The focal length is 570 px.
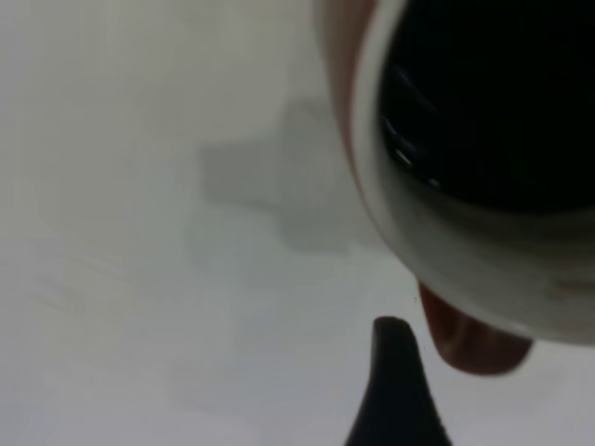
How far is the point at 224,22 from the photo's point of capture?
0.170m

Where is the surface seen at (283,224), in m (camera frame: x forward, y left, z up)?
(0.208, 0.008, 0.002)

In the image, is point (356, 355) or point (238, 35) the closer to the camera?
point (238, 35)

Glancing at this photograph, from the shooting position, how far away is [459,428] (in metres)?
0.261

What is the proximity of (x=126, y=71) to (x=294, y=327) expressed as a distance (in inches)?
4.65

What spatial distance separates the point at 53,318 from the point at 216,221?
92 millimetres

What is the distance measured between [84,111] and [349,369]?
14.7 centimetres

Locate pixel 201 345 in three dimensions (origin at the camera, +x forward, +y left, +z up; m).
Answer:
(0.247, 0.044, -0.050)

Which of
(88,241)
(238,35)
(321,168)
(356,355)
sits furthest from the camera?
(356,355)

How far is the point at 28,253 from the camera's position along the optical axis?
227 mm

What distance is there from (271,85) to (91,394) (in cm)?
17.9

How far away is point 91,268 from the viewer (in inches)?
9.00

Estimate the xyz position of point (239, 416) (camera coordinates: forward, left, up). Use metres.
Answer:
(0.271, 0.030, -0.089)

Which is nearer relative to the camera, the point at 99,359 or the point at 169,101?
the point at 169,101

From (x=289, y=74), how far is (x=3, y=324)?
172 mm

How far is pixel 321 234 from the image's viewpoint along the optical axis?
20.9cm

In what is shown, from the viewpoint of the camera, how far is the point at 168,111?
188 mm

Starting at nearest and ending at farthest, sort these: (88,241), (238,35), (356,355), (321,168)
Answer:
1. (238,35)
2. (321,168)
3. (88,241)
4. (356,355)

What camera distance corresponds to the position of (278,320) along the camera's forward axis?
9.24 inches

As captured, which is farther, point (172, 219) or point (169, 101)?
point (172, 219)

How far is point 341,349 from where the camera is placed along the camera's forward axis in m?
0.241

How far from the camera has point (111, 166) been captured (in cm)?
20.2

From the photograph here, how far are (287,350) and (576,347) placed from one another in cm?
11.7
